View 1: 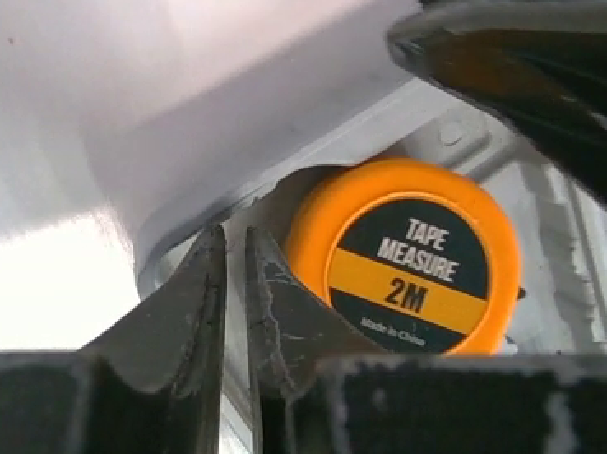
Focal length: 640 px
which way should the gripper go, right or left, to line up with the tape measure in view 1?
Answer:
right
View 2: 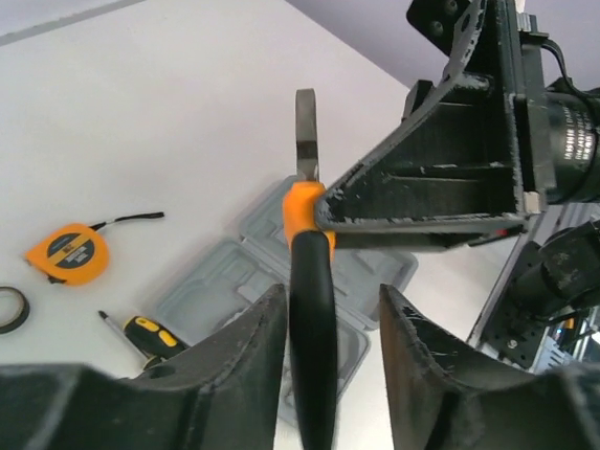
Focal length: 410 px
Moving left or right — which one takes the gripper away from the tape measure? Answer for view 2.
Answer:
right
